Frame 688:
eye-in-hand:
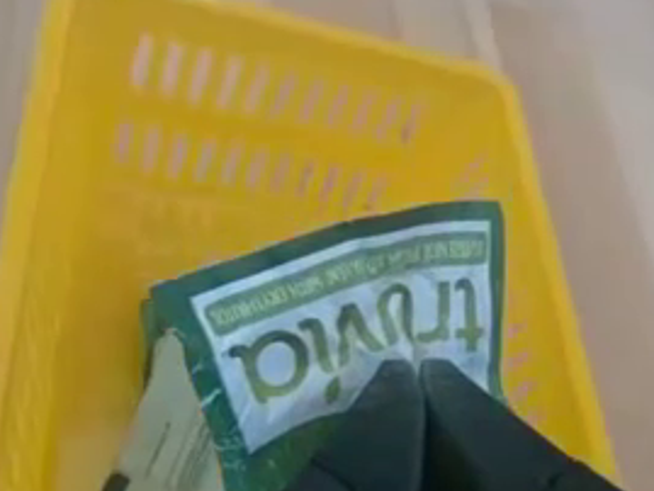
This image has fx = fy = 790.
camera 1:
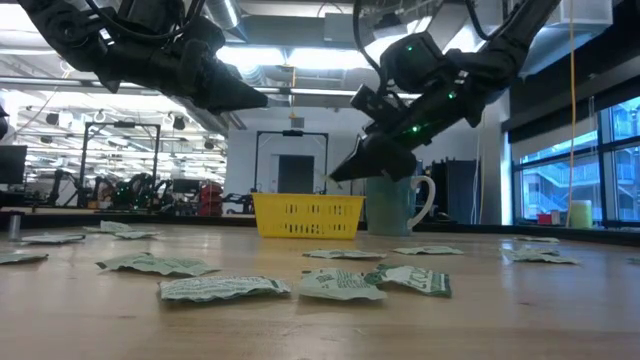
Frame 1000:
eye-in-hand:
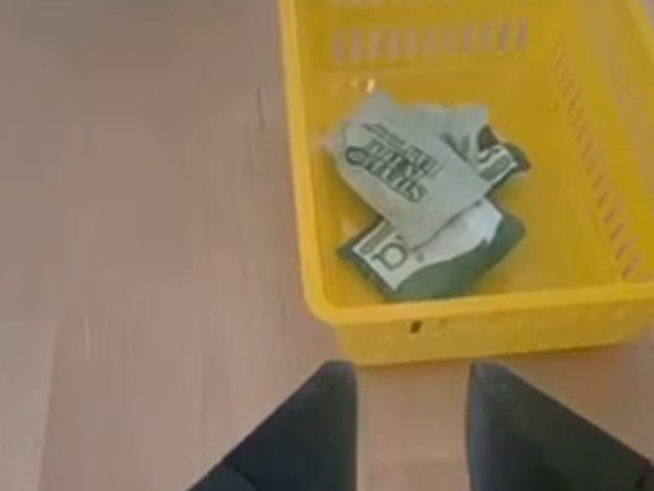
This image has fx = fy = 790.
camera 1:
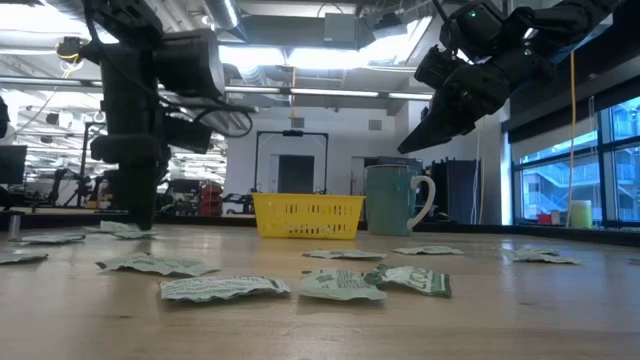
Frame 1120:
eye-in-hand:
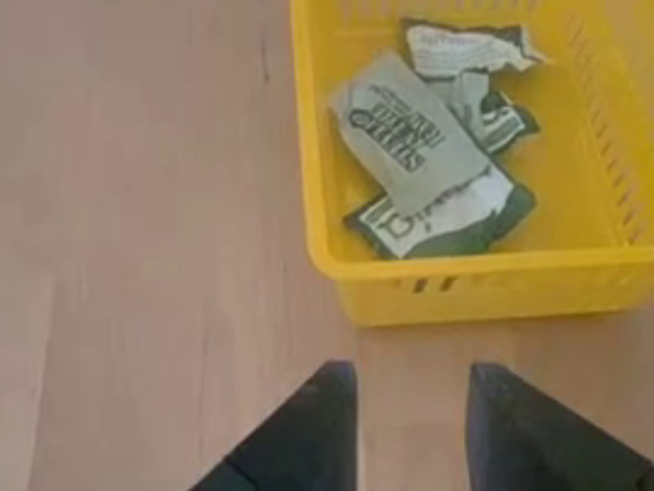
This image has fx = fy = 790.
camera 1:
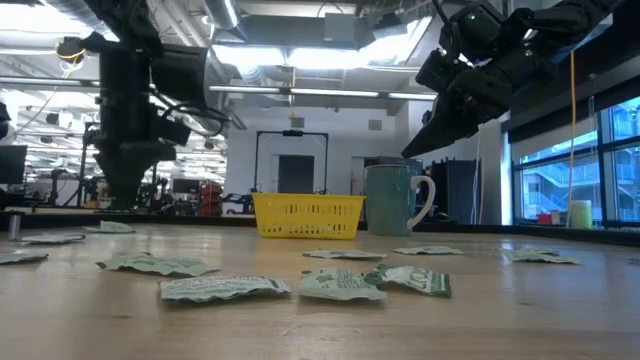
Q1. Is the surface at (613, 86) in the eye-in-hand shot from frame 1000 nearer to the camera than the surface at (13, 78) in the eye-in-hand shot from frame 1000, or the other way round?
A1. It's the surface at (613, 86) in the eye-in-hand shot from frame 1000.

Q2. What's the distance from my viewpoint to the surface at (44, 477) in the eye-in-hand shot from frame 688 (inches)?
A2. 6.3 in.

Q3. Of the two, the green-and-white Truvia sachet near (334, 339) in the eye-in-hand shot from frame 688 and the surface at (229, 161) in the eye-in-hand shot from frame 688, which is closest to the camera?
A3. The green-and-white Truvia sachet near (334, 339) in the eye-in-hand shot from frame 688.

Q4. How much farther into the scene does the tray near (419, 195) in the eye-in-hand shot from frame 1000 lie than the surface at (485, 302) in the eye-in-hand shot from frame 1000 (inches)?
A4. About 2.6 in further away.

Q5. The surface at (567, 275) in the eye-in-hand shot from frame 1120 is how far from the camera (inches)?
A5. Roughly 7.8 in.

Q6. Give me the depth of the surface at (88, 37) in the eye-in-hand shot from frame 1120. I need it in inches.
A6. Estimated at 11.8 in.

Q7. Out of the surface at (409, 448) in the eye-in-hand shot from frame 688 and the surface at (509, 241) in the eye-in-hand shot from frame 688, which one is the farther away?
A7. It's the surface at (509, 241) in the eye-in-hand shot from frame 688.

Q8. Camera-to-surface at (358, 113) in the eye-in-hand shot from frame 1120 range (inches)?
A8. Maybe 10.5 in.

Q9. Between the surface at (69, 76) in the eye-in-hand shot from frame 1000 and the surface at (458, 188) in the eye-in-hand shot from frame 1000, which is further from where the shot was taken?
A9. I think the surface at (69, 76) in the eye-in-hand shot from frame 1000.

